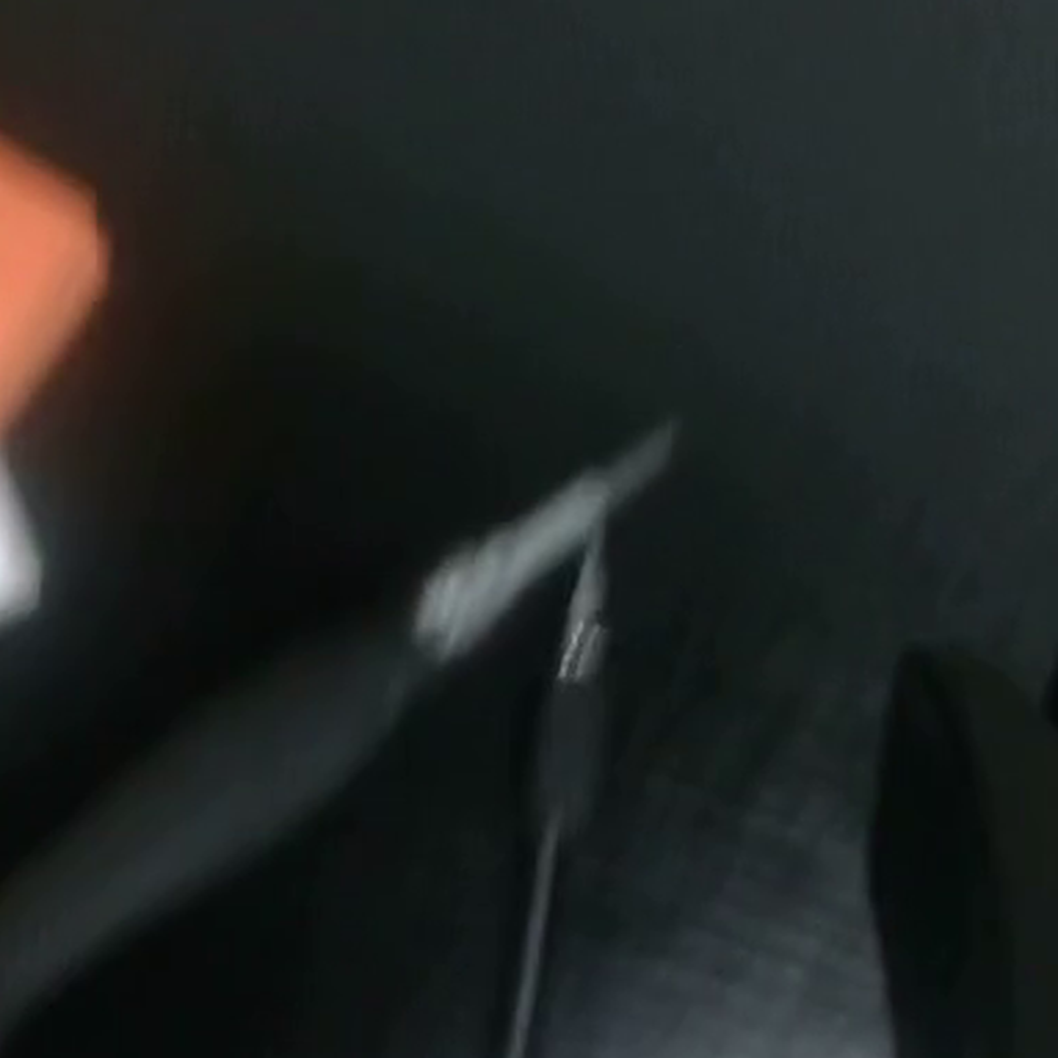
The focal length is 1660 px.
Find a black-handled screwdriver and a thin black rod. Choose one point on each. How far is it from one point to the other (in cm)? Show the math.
Black-handled screwdriver: pixel (214, 791), depth ≈ 23.1 cm
Thin black rod: pixel (556, 741), depth ≈ 25.3 cm
Difference in the image plane ≈ 5.0 cm
Depth difference = 25.3 - 23.1 = 2.2 cm
Straight-line distance = √(difference in the image plane² + depth difference²) = √(5.0² + 2.2²) = 5.5 cm
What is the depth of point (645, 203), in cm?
26.4
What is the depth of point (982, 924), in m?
0.081
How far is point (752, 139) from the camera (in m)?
0.268
